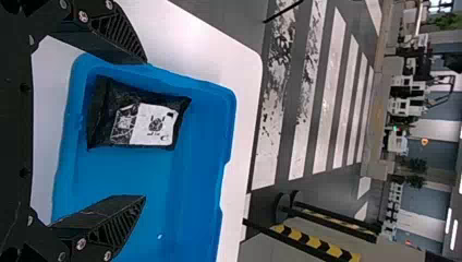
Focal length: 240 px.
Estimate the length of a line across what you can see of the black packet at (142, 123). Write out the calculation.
Real size ≈ 12.4 cm
Endpoints: (88, 110), (178, 133)
Size in pixels = √((178 - 88)² + (133 - 110)²) = 93 px
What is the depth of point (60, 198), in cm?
23.3
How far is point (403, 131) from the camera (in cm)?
778.5
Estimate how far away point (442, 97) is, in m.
7.77
